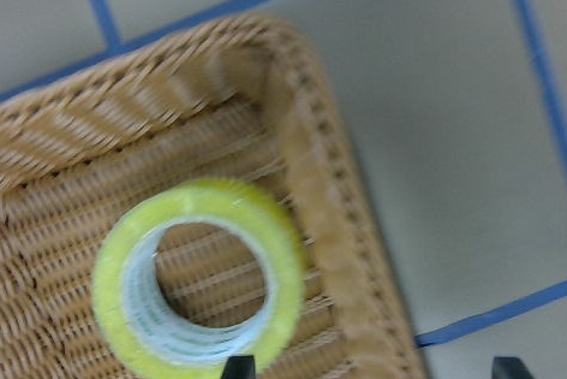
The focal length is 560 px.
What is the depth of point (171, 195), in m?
0.300
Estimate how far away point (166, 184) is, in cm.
35.5
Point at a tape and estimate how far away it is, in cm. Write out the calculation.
Pixel: (177, 354)
Edges: (100, 326), (301, 246)
Apparent size = √((301 - 100)² + (326 - 246)²) = 216 px
Actual size ≈ 12.1 cm
Distance = focal length · actual size / apparent size = 560 · 12.1 / 216 = 31.4 cm
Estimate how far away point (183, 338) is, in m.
0.339
